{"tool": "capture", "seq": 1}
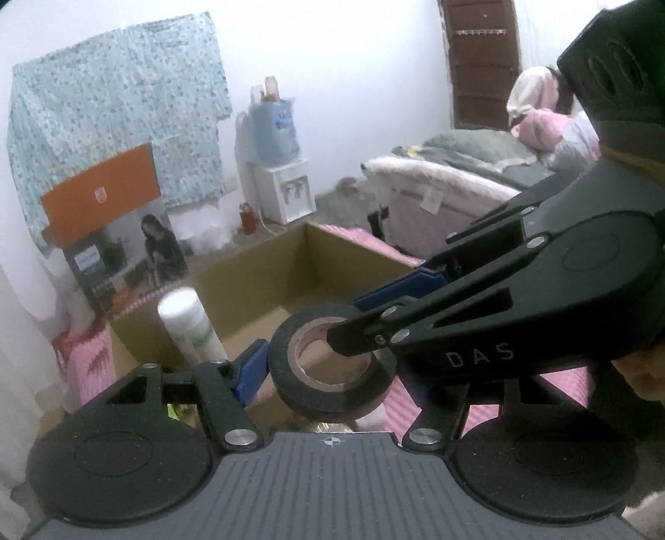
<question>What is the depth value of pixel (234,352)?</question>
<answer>Approximately 38.5 cm</answer>
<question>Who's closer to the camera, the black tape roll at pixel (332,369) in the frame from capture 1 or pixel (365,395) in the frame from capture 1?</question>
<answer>Pixel (365,395) in the frame from capture 1</answer>
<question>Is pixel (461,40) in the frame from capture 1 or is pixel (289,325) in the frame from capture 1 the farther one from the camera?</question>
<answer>Pixel (461,40) in the frame from capture 1</answer>
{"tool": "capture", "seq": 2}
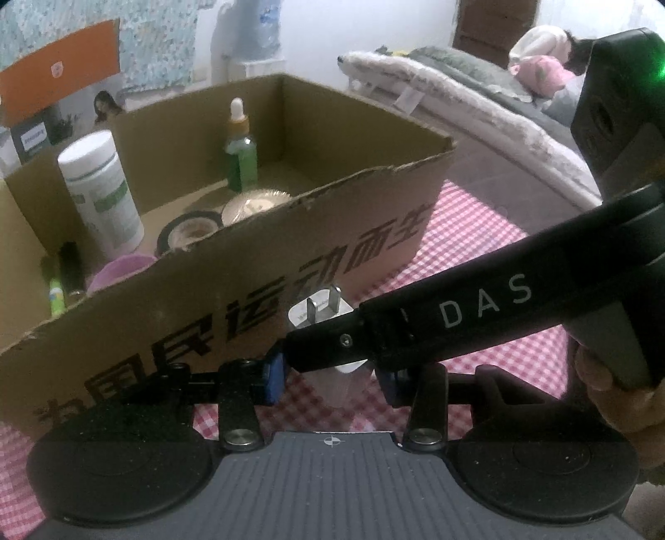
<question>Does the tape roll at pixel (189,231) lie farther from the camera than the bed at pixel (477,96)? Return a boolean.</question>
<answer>False</answer>
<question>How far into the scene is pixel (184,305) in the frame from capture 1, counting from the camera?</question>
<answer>Approximately 30.9 cm</answer>
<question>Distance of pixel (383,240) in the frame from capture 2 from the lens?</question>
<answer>Approximately 19.0 cm</answer>
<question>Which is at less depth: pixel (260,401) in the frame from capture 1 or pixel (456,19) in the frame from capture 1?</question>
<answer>Pixel (260,401) in the frame from capture 1</answer>
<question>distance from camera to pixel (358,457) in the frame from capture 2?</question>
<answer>Approximately 5.7 cm</answer>
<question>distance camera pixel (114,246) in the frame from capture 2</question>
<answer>Approximately 22.1 cm</answer>
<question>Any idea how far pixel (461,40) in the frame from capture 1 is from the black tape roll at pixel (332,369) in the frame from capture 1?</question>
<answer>Approximately 326.7 cm</answer>
